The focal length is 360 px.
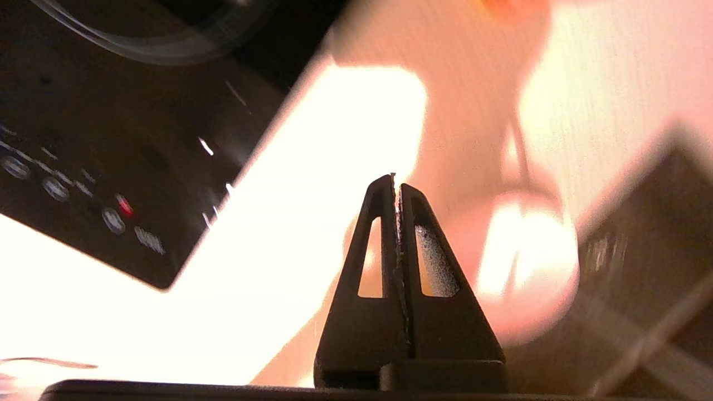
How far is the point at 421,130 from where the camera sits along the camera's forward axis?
31.7cm

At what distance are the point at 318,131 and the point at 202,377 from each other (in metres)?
0.28

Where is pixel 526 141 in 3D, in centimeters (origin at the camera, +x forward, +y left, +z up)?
(32.8, -15.4, 5.7)

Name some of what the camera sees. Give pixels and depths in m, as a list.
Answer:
- blurred pink bowl (528,268): 0.369 m

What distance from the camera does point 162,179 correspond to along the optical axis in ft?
1.03

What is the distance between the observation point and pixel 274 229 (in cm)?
33.3

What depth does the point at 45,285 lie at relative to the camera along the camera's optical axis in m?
0.33

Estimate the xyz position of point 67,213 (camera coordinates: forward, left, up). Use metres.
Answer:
(0.316, 0.256, -0.007)

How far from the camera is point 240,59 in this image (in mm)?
291

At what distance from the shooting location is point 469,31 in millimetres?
297

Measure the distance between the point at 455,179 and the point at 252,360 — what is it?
0.28 m

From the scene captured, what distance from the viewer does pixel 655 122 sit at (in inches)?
13.06

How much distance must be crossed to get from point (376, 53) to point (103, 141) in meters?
0.24

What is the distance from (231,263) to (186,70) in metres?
0.17

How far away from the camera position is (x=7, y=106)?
0.947 ft
